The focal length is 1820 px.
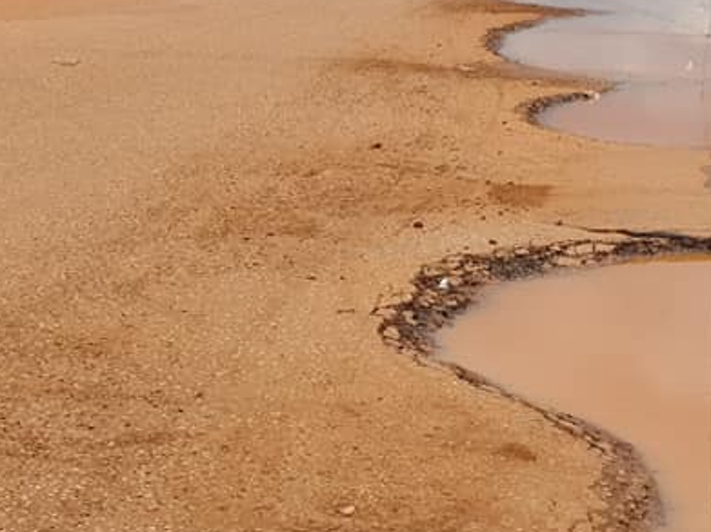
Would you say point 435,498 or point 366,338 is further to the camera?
point 366,338

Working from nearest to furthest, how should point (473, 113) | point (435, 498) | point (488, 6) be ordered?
1. point (435, 498)
2. point (473, 113)
3. point (488, 6)

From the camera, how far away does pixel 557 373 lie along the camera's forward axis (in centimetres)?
537

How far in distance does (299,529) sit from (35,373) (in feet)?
4.17

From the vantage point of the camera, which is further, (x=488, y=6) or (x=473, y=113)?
(x=488, y=6)

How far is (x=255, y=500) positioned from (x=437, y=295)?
1951mm

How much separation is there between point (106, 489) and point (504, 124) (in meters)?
5.40

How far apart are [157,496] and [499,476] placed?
835mm

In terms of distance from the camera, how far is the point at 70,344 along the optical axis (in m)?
5.34

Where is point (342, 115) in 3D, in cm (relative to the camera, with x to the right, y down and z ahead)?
(-7, -78, 933)

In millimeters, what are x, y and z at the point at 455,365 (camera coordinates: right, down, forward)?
(296, 294, 5368)

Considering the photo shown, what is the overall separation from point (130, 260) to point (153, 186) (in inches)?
48.1

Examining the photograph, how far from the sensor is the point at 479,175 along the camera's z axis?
801 cm

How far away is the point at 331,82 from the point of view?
10.4 meters

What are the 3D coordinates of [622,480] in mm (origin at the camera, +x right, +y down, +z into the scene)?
(668, 536, 4542)

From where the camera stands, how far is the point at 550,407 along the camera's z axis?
5062 millimetres

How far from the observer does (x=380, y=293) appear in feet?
19.8

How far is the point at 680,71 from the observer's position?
37.7 ft

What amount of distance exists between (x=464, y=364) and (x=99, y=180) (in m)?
2.59

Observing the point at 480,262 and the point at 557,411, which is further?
the point at 480,262

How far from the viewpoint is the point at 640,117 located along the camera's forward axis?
9720 millimetres

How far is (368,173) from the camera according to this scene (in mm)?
7901

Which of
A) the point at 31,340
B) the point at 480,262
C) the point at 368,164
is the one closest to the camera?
the point at 31,340
